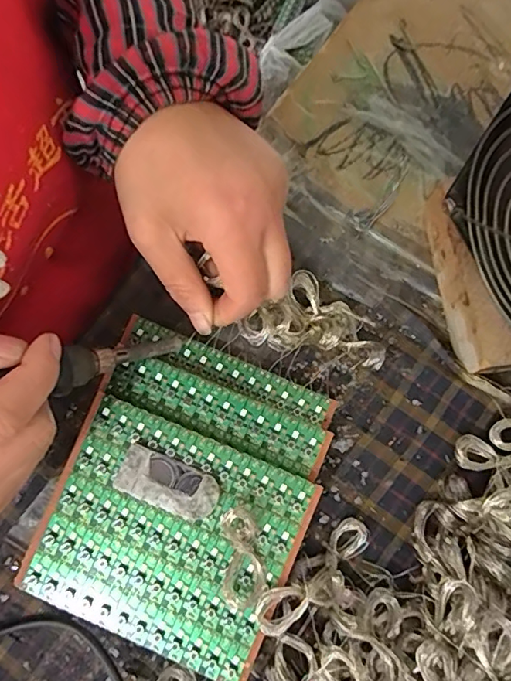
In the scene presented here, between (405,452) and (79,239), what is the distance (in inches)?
9.38

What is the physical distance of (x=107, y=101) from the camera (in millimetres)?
228

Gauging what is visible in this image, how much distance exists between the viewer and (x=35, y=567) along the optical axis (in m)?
0.254

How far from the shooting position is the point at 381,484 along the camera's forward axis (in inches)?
11.02

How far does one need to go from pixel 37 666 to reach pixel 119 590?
0.230 ft

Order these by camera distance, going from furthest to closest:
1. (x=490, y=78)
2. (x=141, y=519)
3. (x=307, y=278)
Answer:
(x=490, y=78)
(x=307, y=278)
(x=141, y=519)

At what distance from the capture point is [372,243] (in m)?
0.309

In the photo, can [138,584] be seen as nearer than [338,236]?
Yes

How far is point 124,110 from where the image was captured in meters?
0.230

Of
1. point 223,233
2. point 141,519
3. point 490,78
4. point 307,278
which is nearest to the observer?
point 223,233

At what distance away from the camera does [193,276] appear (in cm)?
26.2

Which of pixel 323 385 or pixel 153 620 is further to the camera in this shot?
pixel 323 385

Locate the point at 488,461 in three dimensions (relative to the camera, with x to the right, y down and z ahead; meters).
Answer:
(0.126, 0.066, 0.268)

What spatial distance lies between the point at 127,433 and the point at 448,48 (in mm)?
319

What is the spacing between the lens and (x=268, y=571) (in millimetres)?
246

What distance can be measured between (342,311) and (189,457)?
115 mm

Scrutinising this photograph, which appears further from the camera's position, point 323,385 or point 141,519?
point 323,385

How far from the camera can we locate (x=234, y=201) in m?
0.226

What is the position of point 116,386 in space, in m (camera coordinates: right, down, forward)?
(-0.076, 0.026, 0.275)

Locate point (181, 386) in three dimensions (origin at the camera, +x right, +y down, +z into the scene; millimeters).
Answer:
(-40, 25, 272)

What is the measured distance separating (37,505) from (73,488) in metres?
0.040

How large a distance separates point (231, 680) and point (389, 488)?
12.6 cm

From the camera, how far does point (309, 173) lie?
0.323 metres
